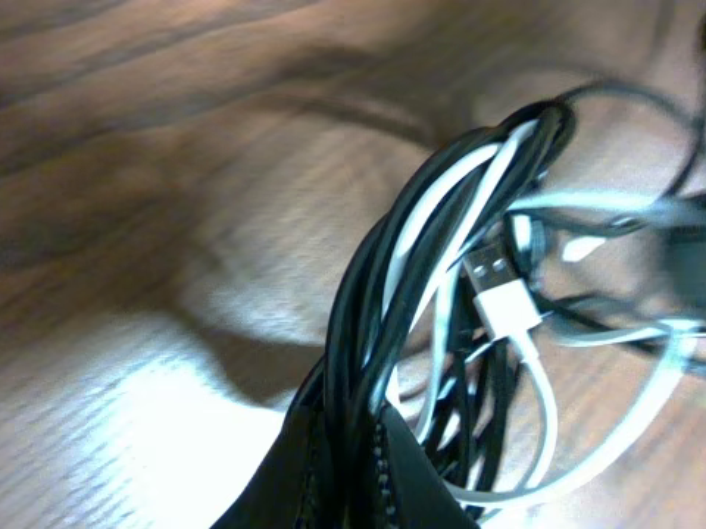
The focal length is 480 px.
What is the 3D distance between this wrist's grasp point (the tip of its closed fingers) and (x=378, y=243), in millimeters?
39

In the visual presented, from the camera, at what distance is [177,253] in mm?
125

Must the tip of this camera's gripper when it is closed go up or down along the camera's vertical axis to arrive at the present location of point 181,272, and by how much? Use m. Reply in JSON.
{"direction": "up", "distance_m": 0.032}

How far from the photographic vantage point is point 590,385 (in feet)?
0.710

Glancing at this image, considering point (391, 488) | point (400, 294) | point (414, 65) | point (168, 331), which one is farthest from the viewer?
point (414, 65)

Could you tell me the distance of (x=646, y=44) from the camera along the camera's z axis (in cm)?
21.0

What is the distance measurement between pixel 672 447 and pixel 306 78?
0.269 meters

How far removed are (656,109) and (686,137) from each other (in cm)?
2.8

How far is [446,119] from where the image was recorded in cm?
16.2

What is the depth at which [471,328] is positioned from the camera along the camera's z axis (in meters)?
0.160

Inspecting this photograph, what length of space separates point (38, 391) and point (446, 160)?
0.111m

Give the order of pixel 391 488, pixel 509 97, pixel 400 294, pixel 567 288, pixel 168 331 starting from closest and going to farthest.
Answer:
1. pixel 391 488
2. pixel 400 294
3. pixel 168 331
4. pixel 509 97
5. pixel 567 288

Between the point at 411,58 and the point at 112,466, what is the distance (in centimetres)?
14.7

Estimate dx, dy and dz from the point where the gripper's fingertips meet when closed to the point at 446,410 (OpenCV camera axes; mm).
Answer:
(32, 14, 60)

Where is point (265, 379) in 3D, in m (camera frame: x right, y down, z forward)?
(-0.026, 0.034, 0.140)

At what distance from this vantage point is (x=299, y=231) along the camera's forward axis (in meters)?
0.141

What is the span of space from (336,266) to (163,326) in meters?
0.052

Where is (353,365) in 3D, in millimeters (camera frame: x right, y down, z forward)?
(0, 19, 88)

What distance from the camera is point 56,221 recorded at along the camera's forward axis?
111 millimetres

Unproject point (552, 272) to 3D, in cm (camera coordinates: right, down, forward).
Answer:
(8.1, 0.3, 19.5)

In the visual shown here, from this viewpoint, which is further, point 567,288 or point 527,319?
point 567,288

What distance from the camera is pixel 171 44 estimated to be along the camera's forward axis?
0.119 meters

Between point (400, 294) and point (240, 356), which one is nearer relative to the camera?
point (400, 294)

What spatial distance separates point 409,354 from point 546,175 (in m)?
0.090

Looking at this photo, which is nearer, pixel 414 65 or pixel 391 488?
pixel 391 488

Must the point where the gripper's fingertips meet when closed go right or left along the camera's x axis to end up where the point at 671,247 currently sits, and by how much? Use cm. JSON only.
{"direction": "right", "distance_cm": 6.0}

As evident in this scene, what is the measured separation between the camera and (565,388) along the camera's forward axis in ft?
0.682
